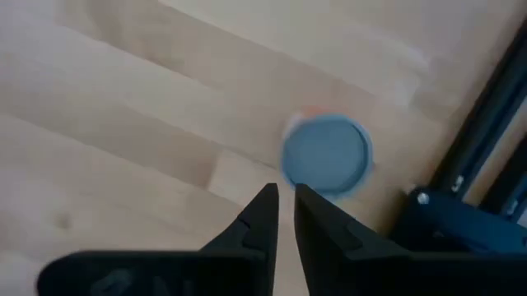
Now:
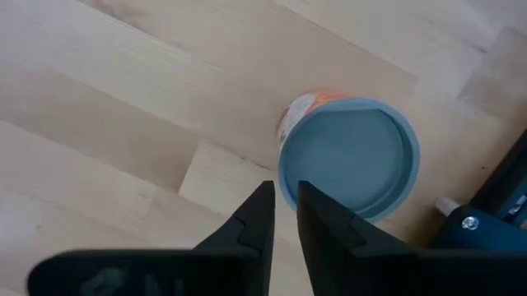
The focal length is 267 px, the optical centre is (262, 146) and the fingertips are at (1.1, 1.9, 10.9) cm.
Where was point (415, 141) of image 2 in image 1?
[368, 139]
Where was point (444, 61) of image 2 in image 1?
[393, 82]
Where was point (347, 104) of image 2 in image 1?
[322, 116]
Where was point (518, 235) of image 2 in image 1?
[459, 206]
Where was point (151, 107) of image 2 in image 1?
[185, 126]
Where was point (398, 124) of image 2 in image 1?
[357, 129]
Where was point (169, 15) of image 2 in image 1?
[195, 60]
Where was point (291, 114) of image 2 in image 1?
[288, 125]
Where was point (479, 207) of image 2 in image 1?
[433, 188]
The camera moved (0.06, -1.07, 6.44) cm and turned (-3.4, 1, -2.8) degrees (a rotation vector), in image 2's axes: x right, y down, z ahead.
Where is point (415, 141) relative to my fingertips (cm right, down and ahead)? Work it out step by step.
Same point in image 1: (368, 139)
Lens distortion: small
Without the rotation = (368, 139) rotated by (3.4, -1, 2.8) degrees = (364, 128)
Parallax in x = 364 − 415 = -51 px
Pixels from centre = 364 − 262 = 102 px
Depth = (focal length × move right − pixels from centre × move ahead) ÷ parallax = (267 × 0.06 − 102 × 6.44) ÷ (-51) = (16.02 − 656.88) ÷ (-51) = -640.86 ÷ (-51) = 12.6 cm
Right of the camera = (x − centre x) × depth ÷ focal length = (415 − 262) × 12.6 ÷ 267 = 7.2 cm
Down from the camera = (y − centre y) × depth ÷ focal length = (141 − 146) × 12.6 ÷ 267 = -0.2 cm
From the fingertips = (right, down, depth) − fingertips = (7.2, -0.2, 12.6) − (1.1, 1.9, 10.9) = (6.1, -2.1, 1.7) cm
Would closing now pinch that exact spot? no
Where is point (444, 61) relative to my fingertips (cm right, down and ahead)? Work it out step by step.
Same point in image 1: (393, 82)
Lens distortion: small
Without the rotation = (393, 82) rotated by (3.4, -1, 2.8) degrees = (393, 72)
Parallax in x = 393 − 444 = -51 px
Pixels from centre = 393 − 262 = 131 px
Depth = (focal length × move right − pixels from centre × move ahead) ÷ parallax = (267 × 0.06 − 131 × 6.44) ÷ (-51) = (16.02 − 843.64) ÷ (-51) = -827.62 ÷ (-51) = 16.2 cm
Right of the camera ≈ 11.2 cm
Down from the camera ≈ -5.3 cm
From the fingertips = (right, down, depth) − fingertips = (11.2, -5.3, 16.2) − (1.1, 1.9, 10.9) = (10.1, -7.2, 5.3) cm
Would closing now pinch that exact spot? no
